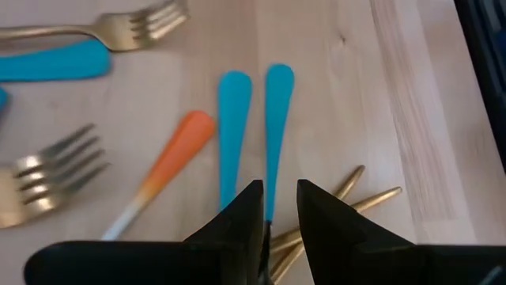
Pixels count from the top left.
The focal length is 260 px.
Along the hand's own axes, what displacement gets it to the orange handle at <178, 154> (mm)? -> left: 50 millimetres; up: 6 millimetres; forward: 25 millimetres
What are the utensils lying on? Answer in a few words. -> a light wooden surface
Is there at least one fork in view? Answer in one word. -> Yes
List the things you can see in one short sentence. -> There are two forks, several blue handles, an orange handle, some thin gold-coloured pieces and black gripper fingers on a wooden surface.
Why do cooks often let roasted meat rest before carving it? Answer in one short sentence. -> Resting helps the meat keep more of its juices when it is cut.
